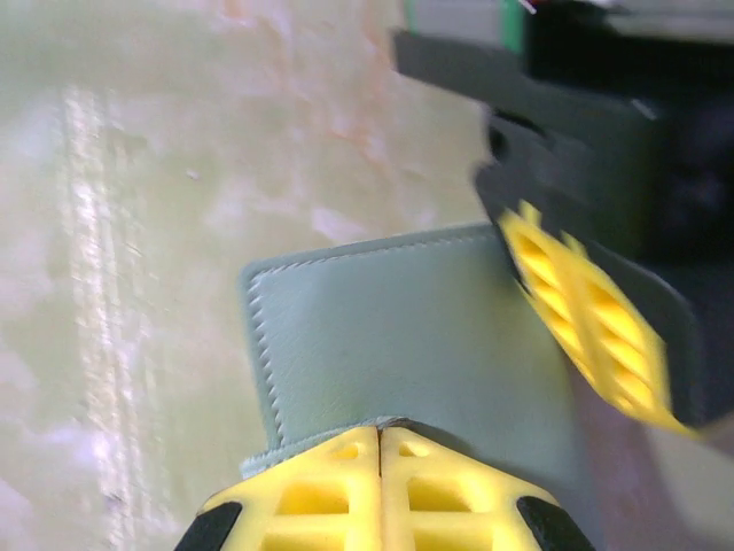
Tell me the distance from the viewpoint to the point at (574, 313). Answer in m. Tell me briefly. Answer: About 0.085 meters from the camera.
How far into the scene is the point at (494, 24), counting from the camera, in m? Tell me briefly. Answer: Somewhere near 0.060 meters.
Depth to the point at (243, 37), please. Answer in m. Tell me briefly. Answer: 0.118 meters from the camera.
